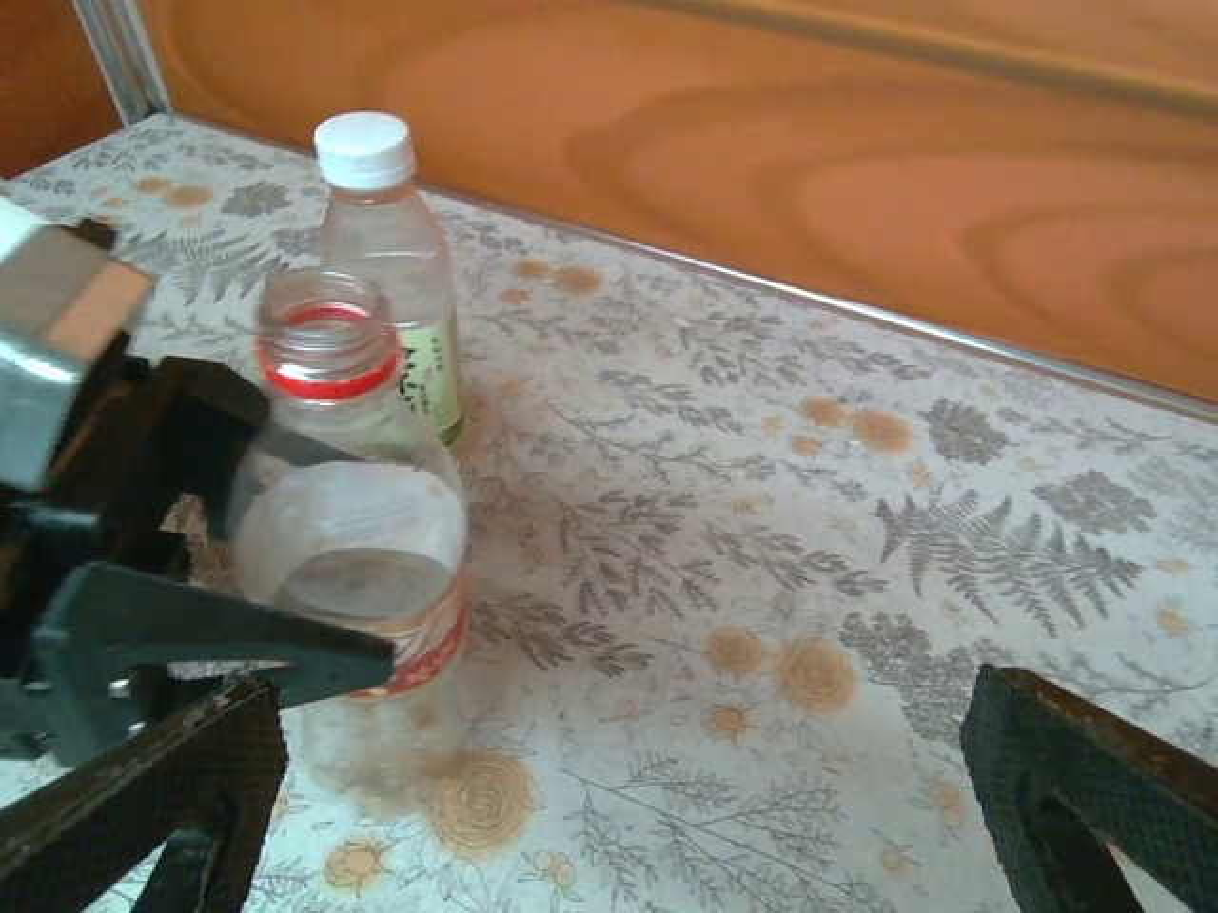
To stretch a string straight from the camera to one object, which needs the longer string, the short bottle at pixel (349, 527) or the smooth matt white cap at pixel (366, 151)?
=> The smooth matt white cap
Suppose the image is rotated 180 degrees. Which of the smooth matt white cap at pixel (366, 151) or the short bottle at pixel (349, 527) would end up nearer the bottom edge?
=> The smooth matt white cap
If the robot must leave behind whichever item appears nearer the bottom of the photo, which of the short bottle at pixel (349, 527) or the smooth matt white cap at pixel (366, 151) does it take?
=> The smooth matt white cap
